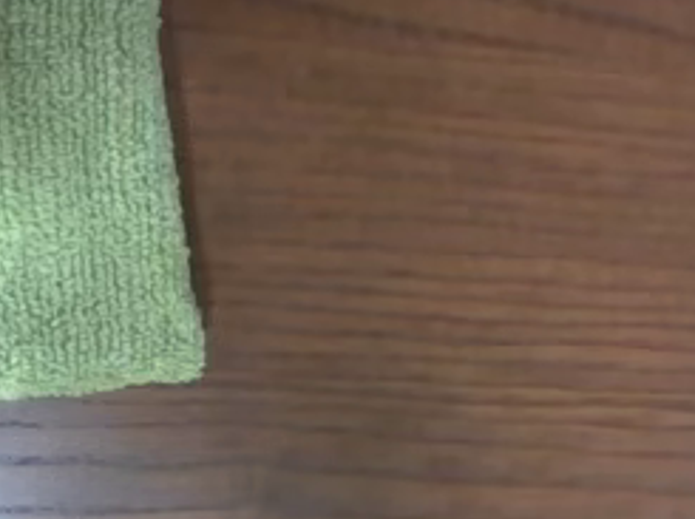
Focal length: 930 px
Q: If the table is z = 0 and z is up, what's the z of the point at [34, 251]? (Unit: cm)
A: 2.9
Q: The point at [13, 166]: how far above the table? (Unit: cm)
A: 3.2
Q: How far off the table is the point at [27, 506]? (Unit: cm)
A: 0.0
